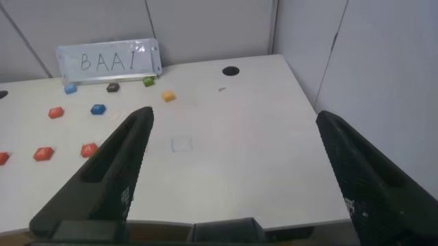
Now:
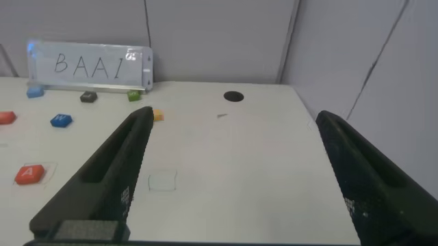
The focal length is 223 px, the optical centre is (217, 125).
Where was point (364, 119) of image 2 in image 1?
[332, 80]
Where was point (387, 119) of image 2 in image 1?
[346, 79]
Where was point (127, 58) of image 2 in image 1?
[138, 50]
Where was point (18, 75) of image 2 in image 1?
[52, 76]
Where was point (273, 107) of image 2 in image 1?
[265, 77]
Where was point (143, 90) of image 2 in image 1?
[155, 76]
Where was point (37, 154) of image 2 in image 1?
[88, 136]
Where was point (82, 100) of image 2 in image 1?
[108, 91]
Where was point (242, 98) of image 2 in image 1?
[238, 71]
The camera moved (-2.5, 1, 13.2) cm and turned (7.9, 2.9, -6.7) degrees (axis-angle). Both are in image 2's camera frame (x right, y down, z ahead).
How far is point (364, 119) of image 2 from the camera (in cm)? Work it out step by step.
Match in image 1: (332, 80)
Lens distortion: small
Without the rotation = (332, 80) rotated by (-7.9, -2.9, 6.7) degrees = (319, 124)
Shift in x = 319 - 364 = -45 px
Pixels from centre = 319 - 217 = 102 px
Depth = (focal length * move right - pixels from centre * move ahead) / shift = (223 * (-2.5) - 102 * 13.2) / (-45) = (-557.5 - 1346.4) / (-45) = -1903.9 / (-45) = 42.3 cm
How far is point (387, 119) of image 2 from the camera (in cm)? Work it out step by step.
Match in image 1: (346, 79)
Lens distortion: small
Without the rotation = (346, 79) rotated by (-7.9, -2.9, 6.7) degrees = (332, 125)
Shift in x = 332 - 387 = -55 px
Pixels from centre = 332 - 217 = 115 px
Depth = (focal length * move right - pixels from centre * move ahead) / shift = (223 * (-2.5) - 115 * 13.2) / (-55) = (-557.5 - 1518) / (-55) = -2075.5 / (-55) = 37.7 cm
